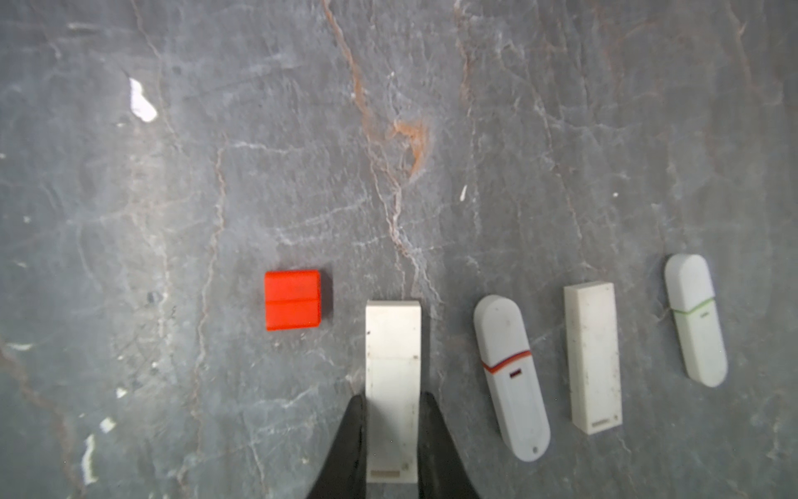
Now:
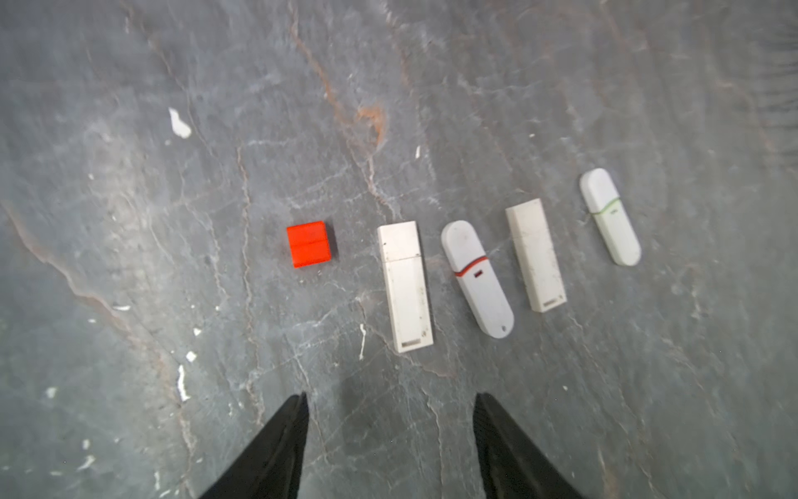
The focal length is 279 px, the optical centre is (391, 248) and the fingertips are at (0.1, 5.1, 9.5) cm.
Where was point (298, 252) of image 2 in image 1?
[275, 310]
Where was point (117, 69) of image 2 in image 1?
[64, 9]
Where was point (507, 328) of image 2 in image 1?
[539, 450]
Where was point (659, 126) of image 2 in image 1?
[777, 208]
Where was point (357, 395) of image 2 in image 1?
out of view
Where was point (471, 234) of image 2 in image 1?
[516, 320]
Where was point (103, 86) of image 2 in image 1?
[39, 30]
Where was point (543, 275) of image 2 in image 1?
[598, 386]
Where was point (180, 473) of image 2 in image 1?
out of view
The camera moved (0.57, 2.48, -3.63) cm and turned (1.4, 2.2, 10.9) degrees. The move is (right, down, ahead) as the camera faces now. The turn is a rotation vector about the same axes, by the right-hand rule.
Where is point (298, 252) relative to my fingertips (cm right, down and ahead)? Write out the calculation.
Match in image 1: (275, 310)
Lens distortion: small
Corrected for the turn = (275, 310) rotated by (-1.4, -2.2, -10.9) degrees = (276, 341)
Disparity in y = 341 − 252 = 89 px
Pixels from centre = 341 − 248 = 93 px
Depth = (focal length × move down − pixels from centre × move ahead) / disparity = (279 × 2.48 − 93 × (-3.63)) / 89 = (691.92 − (-337.59)) / 89 = 1029.51 / 89 = 11.6 cm
Right of the camera = (x − centre x) × depth / focal length = (298 − 391) × 11.6 / 279 = -3.9 cm
Down from the camera = (y − centre y) × depth / focal length = (252 − 248) × 11.6 / 279 = 0.2 cm
From the fingertips = (right, down, depth) − fingertips = (-3.9, 0.2, 11.6) − (0.1, 5.1, 9.5) = (-4.0, -4.9, 2.1) cm
Between the fingers? no
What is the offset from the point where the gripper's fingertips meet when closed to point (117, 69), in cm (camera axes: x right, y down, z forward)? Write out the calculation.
Match in image 1: (64, 9)
Lens distortion: small
Corrected for the turn = (64, 9) rotated by (-1.4, -2.2, -10.9) degrees = (3, 78)
Disparity in x = 3 − 117 = -114 px
Pixels from centre = 3 − 391 = -388 px
Depth = (focal length × move right − pixels from centre × move ahead) / disparity = (279 × 0.57 − (-388) × (-3.63)) / (-114) = (159.03 − 1408.44) / (-114) = -1249.41 / (-114) = 11.0 cm
Right of the camera ≈ -10.8 cm
Down from the camera ≈ -6.6 cm
From the fingertips = (right, down, depth) − fingertips = (-10.8, -6.6, 11.0) − (0.1, 5.1, 9.5) = (-10.9, -11.7, 1.5) cm
Between the fingers? no
